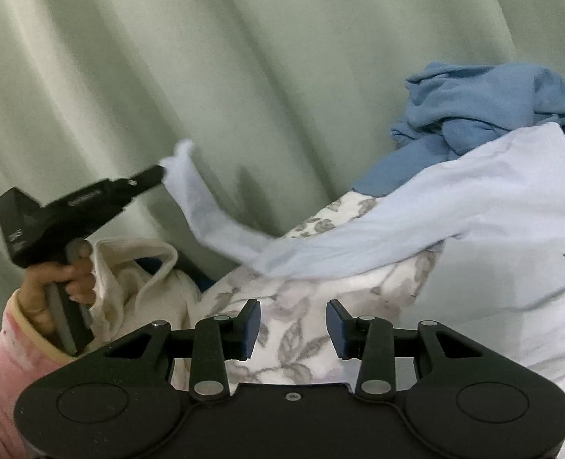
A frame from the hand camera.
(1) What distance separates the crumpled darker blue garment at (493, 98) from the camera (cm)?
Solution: 25.2 cm.
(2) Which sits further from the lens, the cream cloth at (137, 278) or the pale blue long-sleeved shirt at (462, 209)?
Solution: The cream cloth.
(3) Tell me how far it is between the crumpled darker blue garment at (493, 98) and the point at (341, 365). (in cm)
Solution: 34.0 cm.
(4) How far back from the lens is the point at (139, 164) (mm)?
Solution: 402 mm.
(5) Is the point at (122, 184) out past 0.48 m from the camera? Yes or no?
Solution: No.
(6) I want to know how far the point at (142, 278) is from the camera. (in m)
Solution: 0.402 m.
